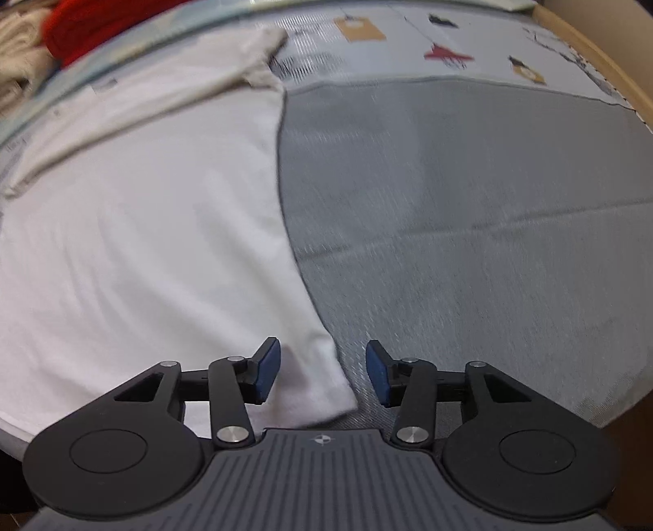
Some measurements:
How far is it from the point at x=176, y=262 over to the point at x=76, y=378 (mm)?
Answer:
131
delta depth the point at x=176, y=262 vs the point at x=397, y=443 (mm)?
Answer:
151
Need depth of the point at x=432, y=129 from the camera. (in mm)
Answer:
248
Work out how far the point at x=76, y=378 is from the camera's viewpoint. (in mm)
Answer:
173
Find out if the point at x=483, y=385 is farther than 39 millimetres from the camera
True or false?
Answer:
True.
Compute the norm of the vector from the point at x=432, y=129 to the point at x=397, y=443. (in mm)
Answer:
271
Find the distance between the point at x=285, y=186 and the camera. (in mm)
Answer:
228
Is the camera more than 310 millimetres away from the point at x=507, y=207? True or false?
Answer:
False.
